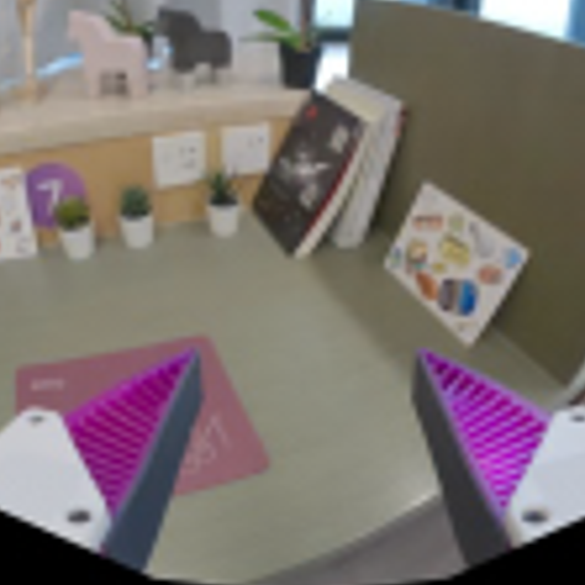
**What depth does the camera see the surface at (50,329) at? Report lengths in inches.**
22.6

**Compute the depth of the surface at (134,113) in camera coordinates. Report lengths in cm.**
65.2

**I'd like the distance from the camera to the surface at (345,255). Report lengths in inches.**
29.7

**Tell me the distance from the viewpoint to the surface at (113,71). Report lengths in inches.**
26.6

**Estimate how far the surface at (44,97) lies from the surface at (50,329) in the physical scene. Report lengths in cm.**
43.6

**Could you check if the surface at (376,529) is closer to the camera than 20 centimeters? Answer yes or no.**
No.

